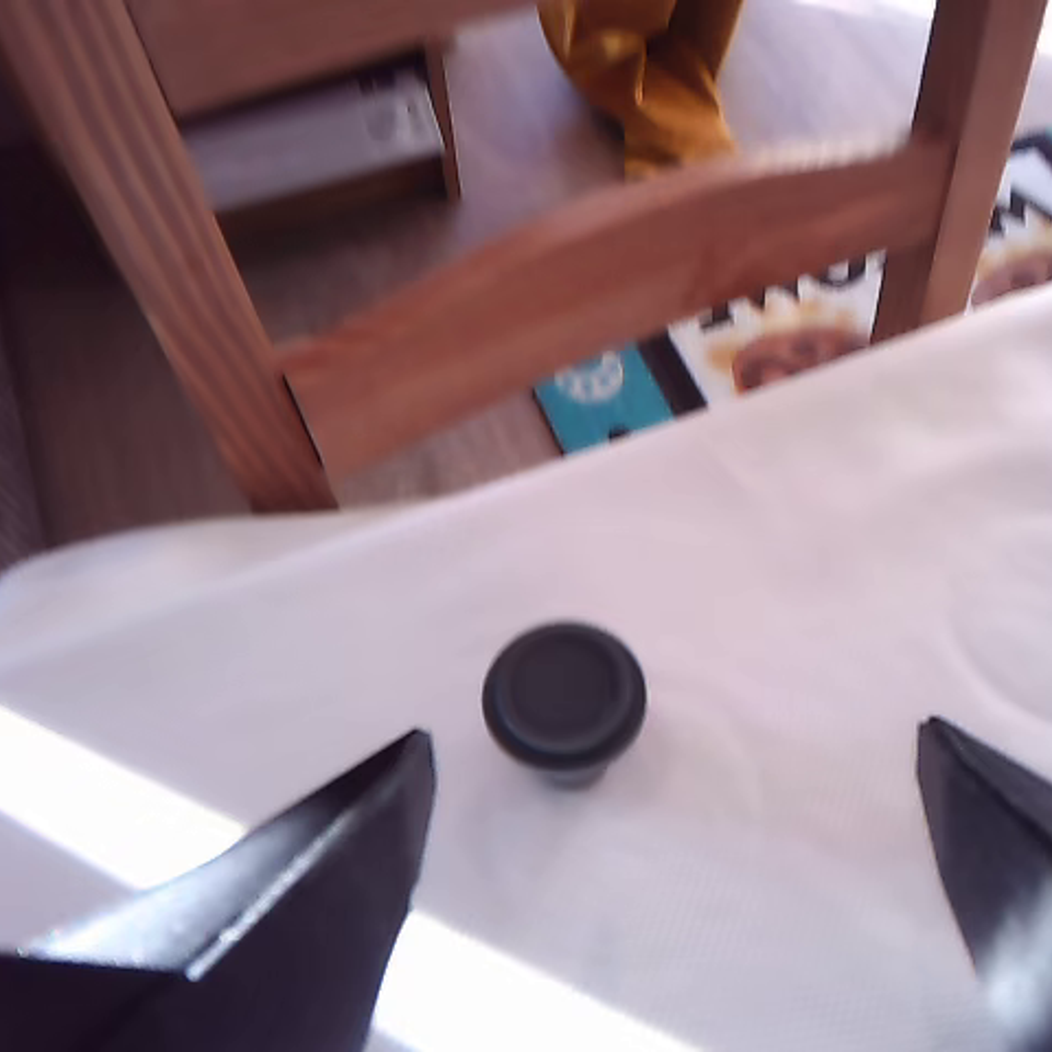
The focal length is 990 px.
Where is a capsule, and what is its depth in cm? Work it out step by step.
Location: (564, 698)
Opposite edges: (509, 754), (622, 641)
Span in pixels = sqrt((622 - 509)^2 + (754 - 641)^2) = 160 px
Physical span ≈ 3.7 cm
Depth = focal length * physical span / span in pixels = 990 * 3.7 / 160 = 22.9 cm
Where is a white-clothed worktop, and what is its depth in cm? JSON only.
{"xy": [910, 549], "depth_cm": 29.4}
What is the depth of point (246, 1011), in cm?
8.6
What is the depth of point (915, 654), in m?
0.276
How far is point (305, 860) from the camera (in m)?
0.096
